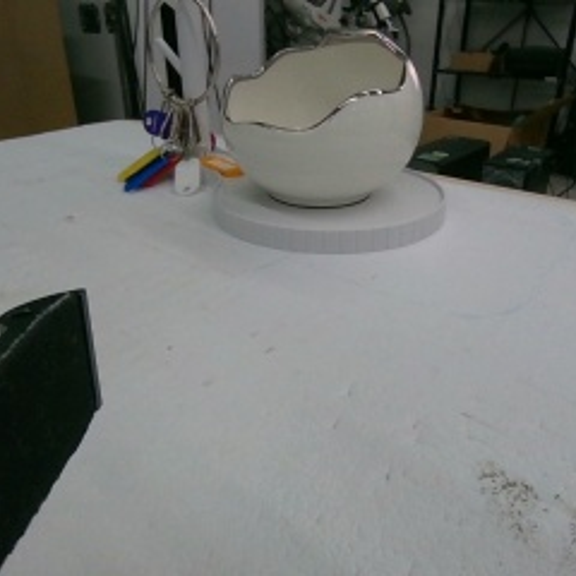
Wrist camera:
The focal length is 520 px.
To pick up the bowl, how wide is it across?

~4.7in.

